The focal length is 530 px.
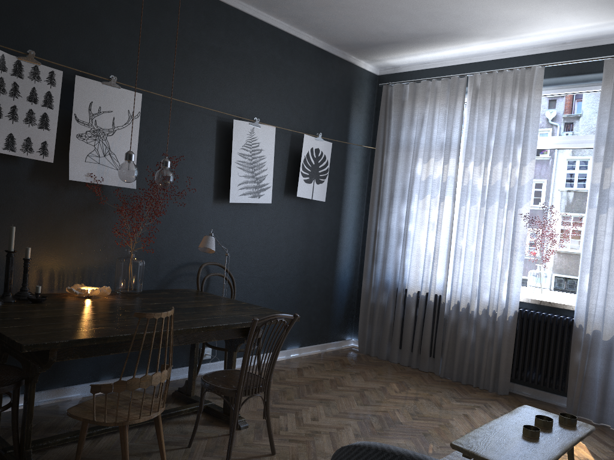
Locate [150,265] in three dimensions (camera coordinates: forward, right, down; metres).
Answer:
(3.87, -1.14, 0.19)

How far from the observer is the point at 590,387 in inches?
160

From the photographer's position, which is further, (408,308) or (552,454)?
(408,308)

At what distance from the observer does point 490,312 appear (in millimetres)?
4568

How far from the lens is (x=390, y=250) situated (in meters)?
5.35

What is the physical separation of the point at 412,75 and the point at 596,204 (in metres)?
2.26

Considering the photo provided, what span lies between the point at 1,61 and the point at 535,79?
3892mm

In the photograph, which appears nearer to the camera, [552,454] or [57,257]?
[552,454]

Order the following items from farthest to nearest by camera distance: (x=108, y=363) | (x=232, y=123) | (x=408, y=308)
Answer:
(x=408, y=308), (x=232, y=123), (x=108, y=363)

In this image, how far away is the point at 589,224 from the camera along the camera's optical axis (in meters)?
4.11

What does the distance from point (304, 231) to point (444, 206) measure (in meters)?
1.34

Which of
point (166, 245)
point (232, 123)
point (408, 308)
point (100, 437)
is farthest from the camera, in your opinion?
point (408, 308)

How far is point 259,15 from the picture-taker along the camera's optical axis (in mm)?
4397

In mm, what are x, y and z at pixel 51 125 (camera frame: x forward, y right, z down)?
(3177, -1528, -676)

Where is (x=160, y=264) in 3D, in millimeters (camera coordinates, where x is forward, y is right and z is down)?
(3935, -1085, 192)

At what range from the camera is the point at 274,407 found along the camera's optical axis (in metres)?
3.69

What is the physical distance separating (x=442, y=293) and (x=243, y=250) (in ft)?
6.22

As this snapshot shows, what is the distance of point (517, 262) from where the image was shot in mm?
4461

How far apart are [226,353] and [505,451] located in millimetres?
2671

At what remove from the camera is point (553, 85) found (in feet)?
15.5

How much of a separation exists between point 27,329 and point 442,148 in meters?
3.88

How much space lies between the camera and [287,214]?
4883 mm

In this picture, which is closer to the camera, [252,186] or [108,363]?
[108,363]
